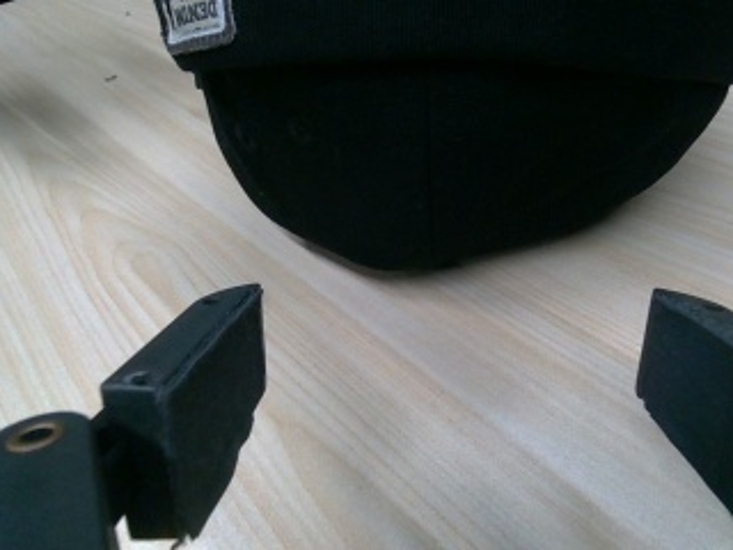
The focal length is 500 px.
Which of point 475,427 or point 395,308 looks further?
point 395,308

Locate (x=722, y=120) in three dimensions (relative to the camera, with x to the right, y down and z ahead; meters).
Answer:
(0.154, -0.067, 0.203)

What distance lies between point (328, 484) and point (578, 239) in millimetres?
115

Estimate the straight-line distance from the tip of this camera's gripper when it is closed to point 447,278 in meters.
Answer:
0.06

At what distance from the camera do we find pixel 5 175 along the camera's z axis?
276 millimetres

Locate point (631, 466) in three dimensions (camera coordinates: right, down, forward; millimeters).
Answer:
(65, 47, 116)

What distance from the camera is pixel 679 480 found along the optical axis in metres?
0.11

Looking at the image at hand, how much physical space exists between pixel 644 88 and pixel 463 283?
78mm

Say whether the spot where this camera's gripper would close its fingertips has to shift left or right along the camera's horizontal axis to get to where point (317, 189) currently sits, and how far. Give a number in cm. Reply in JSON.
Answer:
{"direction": "left", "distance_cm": 3.2}

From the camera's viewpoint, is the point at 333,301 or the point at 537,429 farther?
the point at 333,301

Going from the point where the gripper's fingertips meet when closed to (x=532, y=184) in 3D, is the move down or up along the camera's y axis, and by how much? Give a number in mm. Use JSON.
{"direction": "up", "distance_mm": 33}

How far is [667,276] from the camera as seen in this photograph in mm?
153

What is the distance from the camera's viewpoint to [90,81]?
0.35m

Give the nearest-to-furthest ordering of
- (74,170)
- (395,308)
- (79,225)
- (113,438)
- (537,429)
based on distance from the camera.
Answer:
1. (113,438)
2. (537,429)
3. (395,308)
4. (79,225)
5. (74,170)

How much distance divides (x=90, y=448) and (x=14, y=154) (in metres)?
0.30

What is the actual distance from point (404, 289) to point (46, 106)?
0.968ft

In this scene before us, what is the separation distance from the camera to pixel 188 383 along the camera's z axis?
2.76 inches

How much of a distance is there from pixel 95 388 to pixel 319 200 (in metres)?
0.09

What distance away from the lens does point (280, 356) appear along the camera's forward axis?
0.524ft

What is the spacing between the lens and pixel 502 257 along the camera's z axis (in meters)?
0.17

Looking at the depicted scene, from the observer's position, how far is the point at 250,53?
4.93 inches

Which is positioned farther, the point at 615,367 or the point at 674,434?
the point at 615,367

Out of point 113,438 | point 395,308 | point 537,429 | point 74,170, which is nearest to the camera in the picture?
point 113,438

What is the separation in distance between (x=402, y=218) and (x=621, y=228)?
8.3 centimetres

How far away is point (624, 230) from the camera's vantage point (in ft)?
0.56

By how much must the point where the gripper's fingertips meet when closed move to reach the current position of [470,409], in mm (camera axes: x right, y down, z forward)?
(12, 30, 23)

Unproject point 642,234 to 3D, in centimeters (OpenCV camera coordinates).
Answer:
(9.6, -1.4, 16.6)
